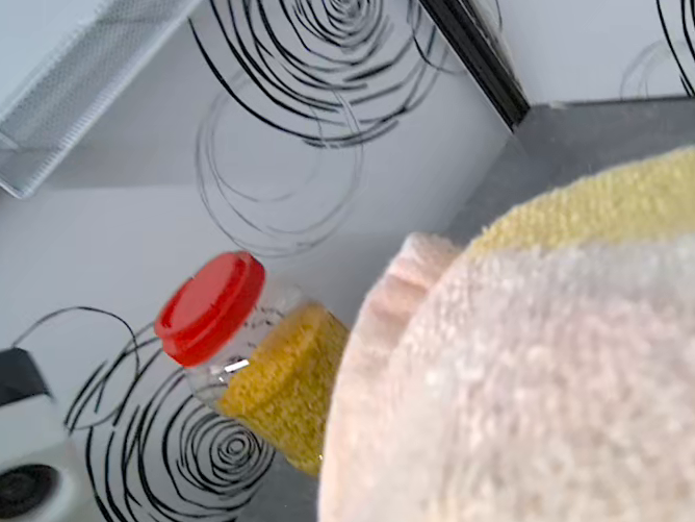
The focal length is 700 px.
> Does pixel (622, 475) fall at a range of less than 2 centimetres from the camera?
No.
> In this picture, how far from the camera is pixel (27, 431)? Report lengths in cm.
21.0
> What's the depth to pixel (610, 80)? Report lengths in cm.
78.9
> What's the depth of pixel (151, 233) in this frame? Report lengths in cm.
79.1
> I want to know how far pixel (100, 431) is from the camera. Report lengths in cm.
79.0
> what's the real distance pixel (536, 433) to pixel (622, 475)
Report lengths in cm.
0.9
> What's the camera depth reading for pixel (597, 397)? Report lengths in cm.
5.7
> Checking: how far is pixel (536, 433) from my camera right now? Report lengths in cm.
5.9
